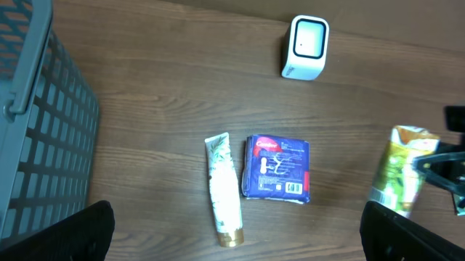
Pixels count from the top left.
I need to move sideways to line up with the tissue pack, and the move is 8cm right.
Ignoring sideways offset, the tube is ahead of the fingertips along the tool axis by 29cm.
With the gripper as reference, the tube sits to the left.
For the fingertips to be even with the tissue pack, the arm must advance 31cm.
